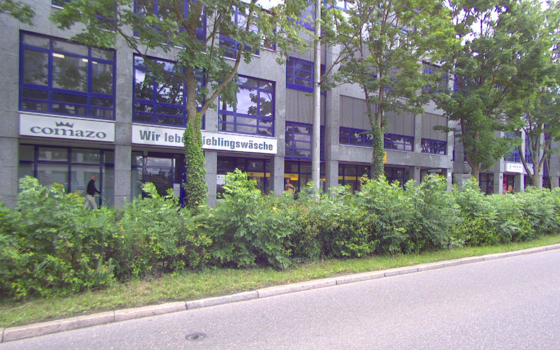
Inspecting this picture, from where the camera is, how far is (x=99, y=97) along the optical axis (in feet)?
43.5

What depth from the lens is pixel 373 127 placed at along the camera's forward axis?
50.5 feet

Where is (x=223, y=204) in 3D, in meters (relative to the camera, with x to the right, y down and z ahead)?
(-0.93, 0.47, 5.56)

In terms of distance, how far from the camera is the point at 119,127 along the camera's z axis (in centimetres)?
1344

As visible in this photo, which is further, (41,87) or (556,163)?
(556,163)

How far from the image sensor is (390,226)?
7.42m

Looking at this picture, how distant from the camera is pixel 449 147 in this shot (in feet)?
84.3

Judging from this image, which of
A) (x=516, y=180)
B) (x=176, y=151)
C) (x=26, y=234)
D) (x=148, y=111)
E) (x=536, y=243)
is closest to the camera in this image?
(x=26, y=234)

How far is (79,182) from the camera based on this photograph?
594 inches

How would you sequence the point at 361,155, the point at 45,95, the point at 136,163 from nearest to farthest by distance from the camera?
the point at 45,95
the point at 136,163
the point at 361,155

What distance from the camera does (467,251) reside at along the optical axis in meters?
8.16

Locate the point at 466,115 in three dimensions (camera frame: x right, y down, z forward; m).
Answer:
(9.53, -2.93, 17.56)

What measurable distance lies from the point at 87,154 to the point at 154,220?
1253 cm

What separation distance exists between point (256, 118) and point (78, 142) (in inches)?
319

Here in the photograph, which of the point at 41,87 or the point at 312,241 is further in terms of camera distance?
the point at 41,87

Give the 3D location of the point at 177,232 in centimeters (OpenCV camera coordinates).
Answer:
(-166, 88, 537)

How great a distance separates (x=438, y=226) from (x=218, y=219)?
546cm

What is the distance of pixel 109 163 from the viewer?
15630mm

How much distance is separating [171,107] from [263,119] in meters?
4.53

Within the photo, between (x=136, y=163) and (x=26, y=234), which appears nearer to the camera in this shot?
(x=26, y=234)

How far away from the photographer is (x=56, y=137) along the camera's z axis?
12302 mm

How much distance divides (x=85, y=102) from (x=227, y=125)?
601 centimetres

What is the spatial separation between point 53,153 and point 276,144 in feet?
33.6
